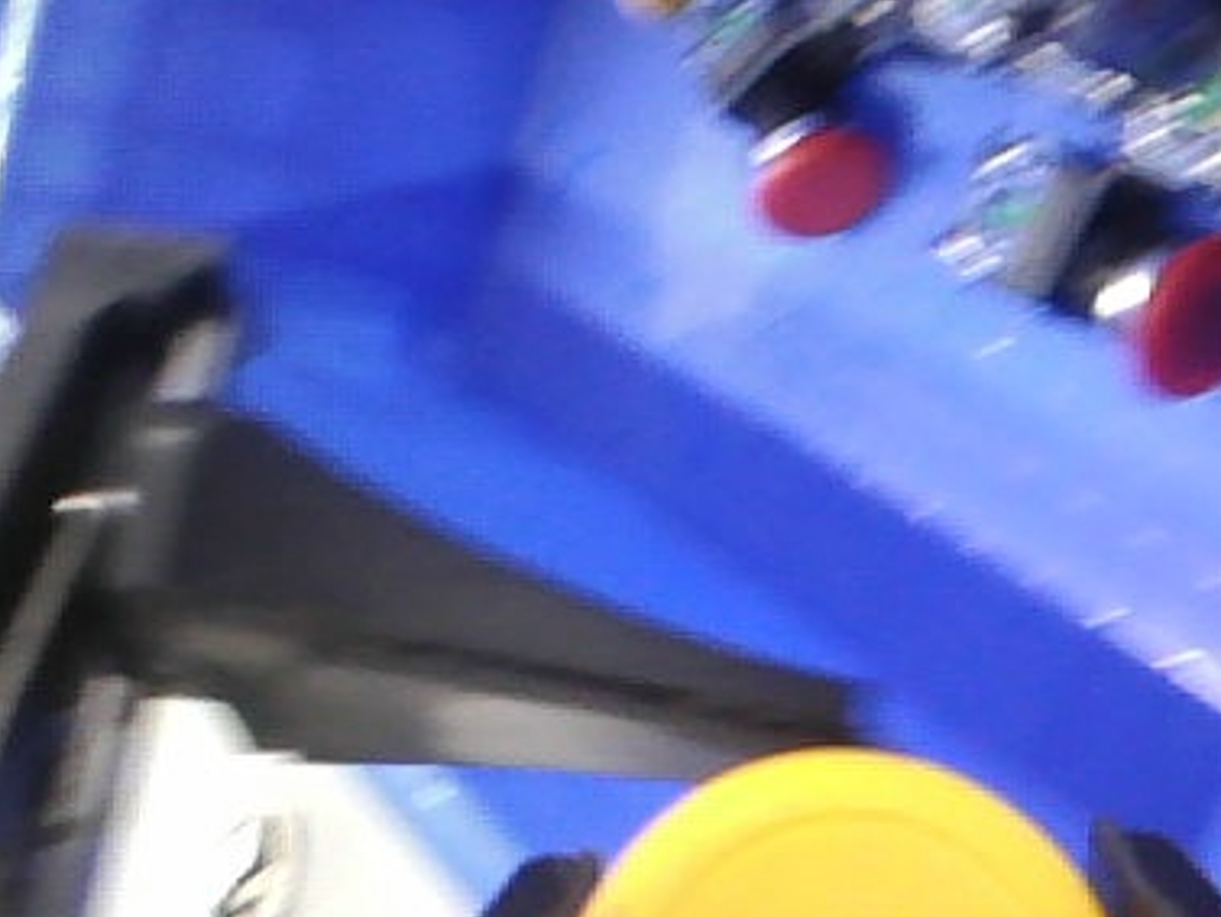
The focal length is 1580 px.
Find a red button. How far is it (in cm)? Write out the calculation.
Position in the image: (830, 179)
Opposite edges: (769, 221), (882, 145)
Span in the image = √((882 - 769)² + (221 - 145)²) = 136 px
Physical span ≈ 3.6 cm
Distance = focal length · physical span / span in the image = 1580 · 3.6 / 136 = 41.8 cm
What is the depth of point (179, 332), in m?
0.167
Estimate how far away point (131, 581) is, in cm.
13.4
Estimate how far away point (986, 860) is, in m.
0.105
